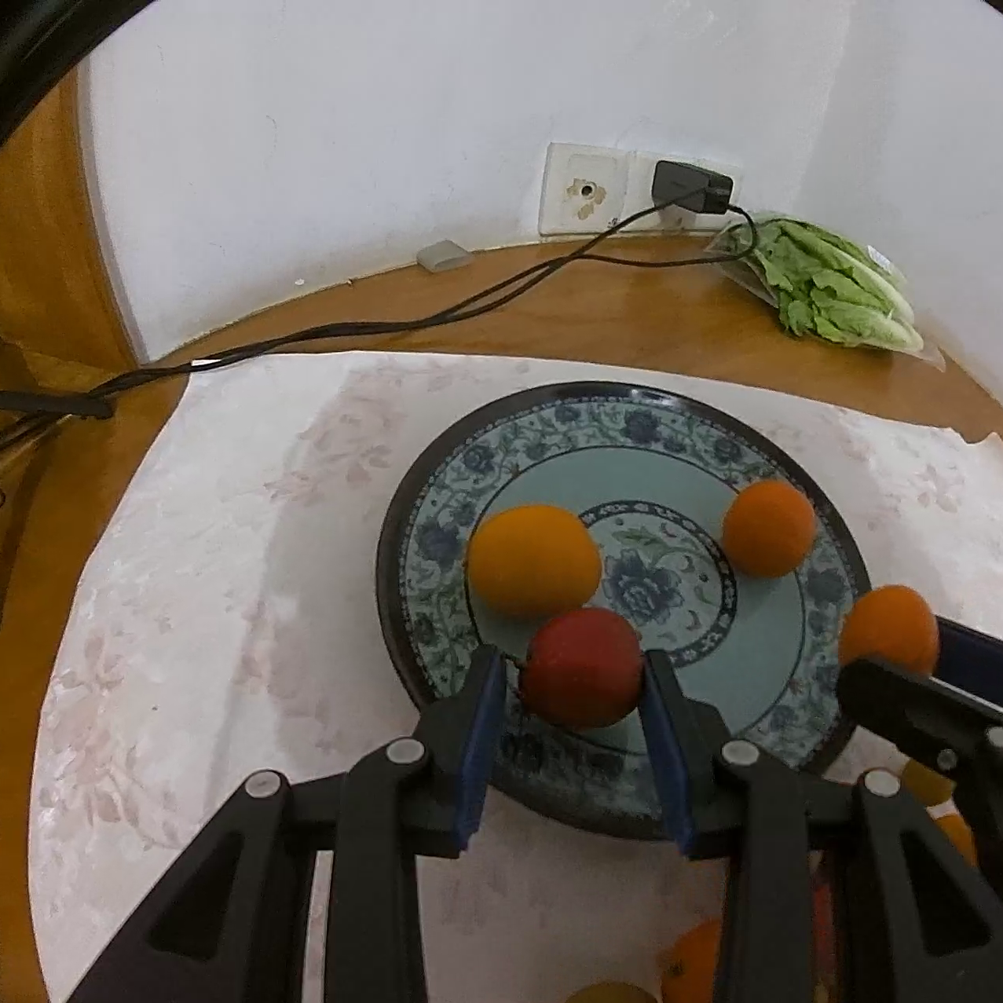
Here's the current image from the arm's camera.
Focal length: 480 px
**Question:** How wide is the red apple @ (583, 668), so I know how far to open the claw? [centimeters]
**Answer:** 2.7 centimetres

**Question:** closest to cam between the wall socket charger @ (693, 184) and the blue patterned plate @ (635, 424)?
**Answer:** the blue patterned plate

